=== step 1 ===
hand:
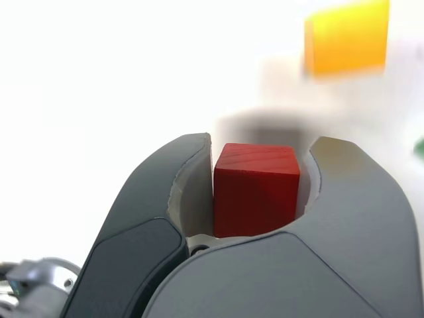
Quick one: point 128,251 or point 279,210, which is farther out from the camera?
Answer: point 279,210
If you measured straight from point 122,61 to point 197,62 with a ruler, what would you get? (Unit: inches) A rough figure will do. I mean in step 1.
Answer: roughly 3 inches
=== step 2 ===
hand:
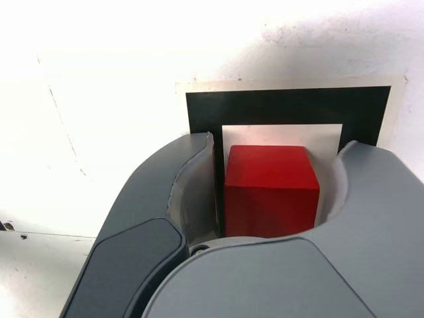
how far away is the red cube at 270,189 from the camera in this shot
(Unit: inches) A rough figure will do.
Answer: roughly 4 inches
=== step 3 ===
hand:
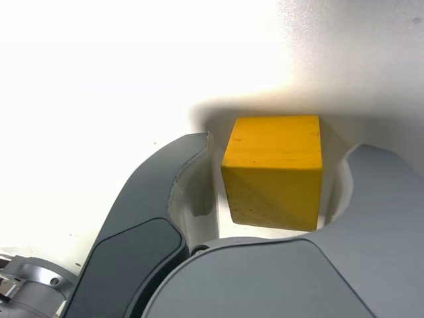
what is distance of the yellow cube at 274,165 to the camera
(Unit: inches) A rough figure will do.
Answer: roughly 4 inches
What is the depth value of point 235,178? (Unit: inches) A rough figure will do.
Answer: roughly 4 inches
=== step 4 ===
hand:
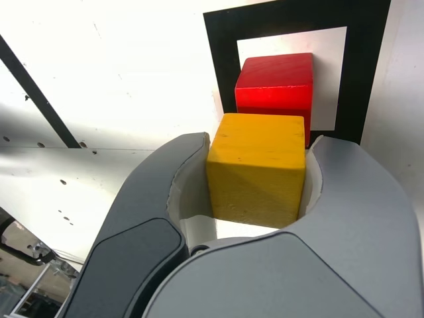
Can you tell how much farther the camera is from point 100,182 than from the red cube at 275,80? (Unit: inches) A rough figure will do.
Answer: roughly 7 inches
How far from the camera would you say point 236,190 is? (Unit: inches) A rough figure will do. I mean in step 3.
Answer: roughly 4 inches
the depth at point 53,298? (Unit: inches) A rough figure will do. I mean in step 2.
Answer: roughly 10 inches
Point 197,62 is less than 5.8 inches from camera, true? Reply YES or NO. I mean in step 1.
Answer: NO
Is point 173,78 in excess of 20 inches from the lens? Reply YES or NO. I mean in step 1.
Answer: NO
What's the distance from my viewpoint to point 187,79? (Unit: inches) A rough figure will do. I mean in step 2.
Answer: roughly 5 inches
